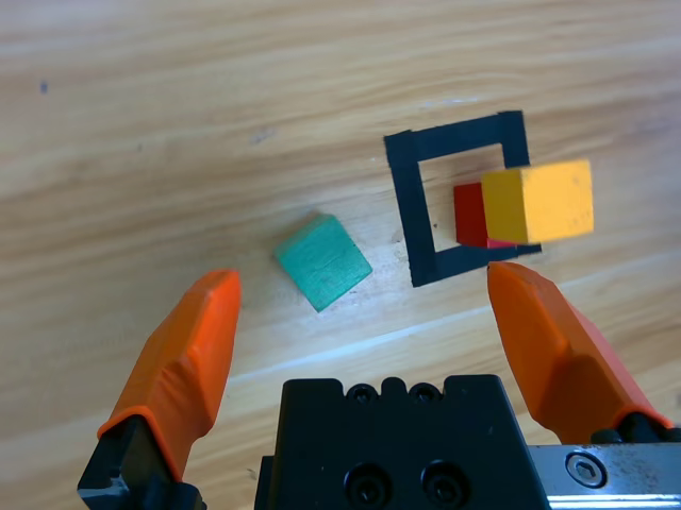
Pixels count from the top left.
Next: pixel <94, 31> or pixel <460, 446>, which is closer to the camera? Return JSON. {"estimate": "pixel <460, 446>"}
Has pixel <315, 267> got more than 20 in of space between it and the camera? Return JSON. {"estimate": false}
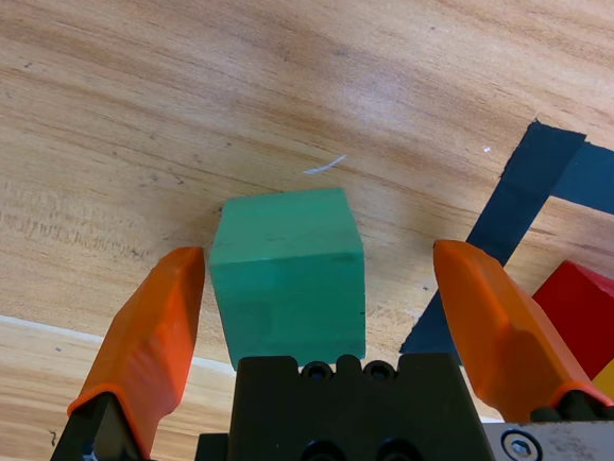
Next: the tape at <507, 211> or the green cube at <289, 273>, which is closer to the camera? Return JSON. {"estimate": "green cube"}
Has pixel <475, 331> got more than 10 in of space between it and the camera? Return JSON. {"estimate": false}
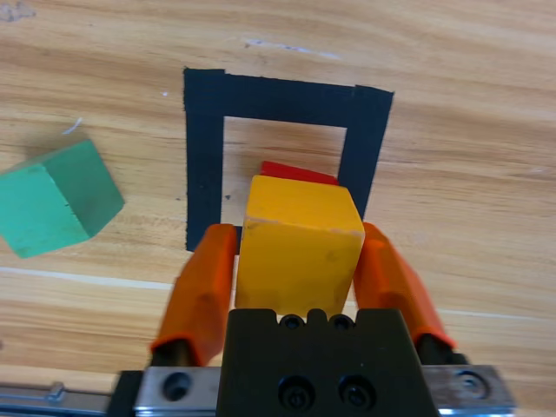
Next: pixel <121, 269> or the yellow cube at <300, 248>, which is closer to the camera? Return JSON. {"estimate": "yellow cube at <300, 248>"}
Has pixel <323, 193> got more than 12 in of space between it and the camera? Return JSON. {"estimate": false}
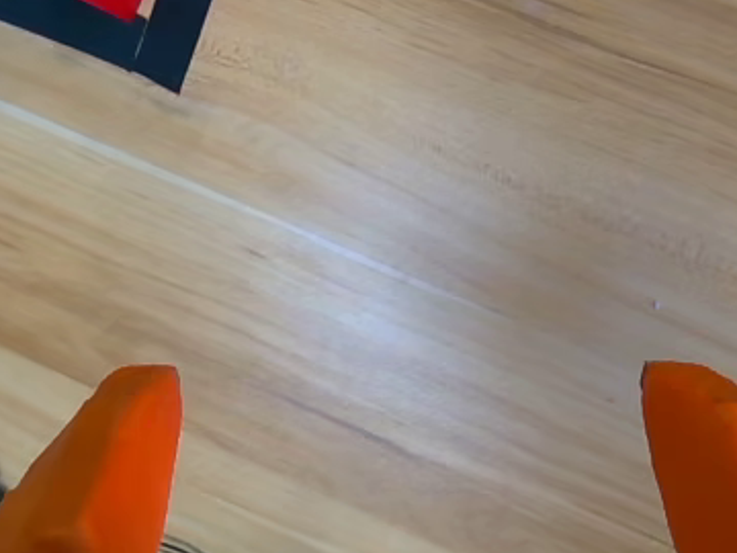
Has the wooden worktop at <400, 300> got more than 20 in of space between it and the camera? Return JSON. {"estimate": false}
